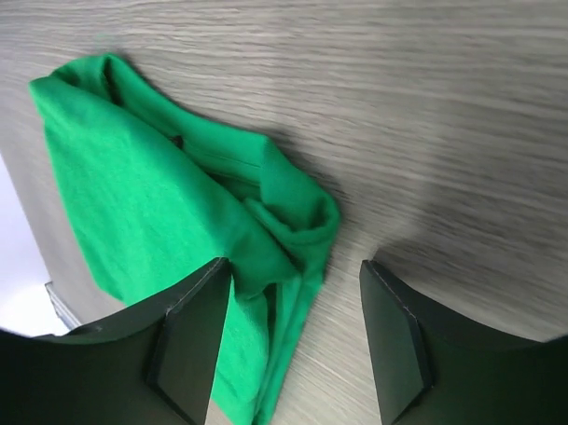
The separation between the fingertips and the green cloth @ (x=169, y=190) measures 74 mm.
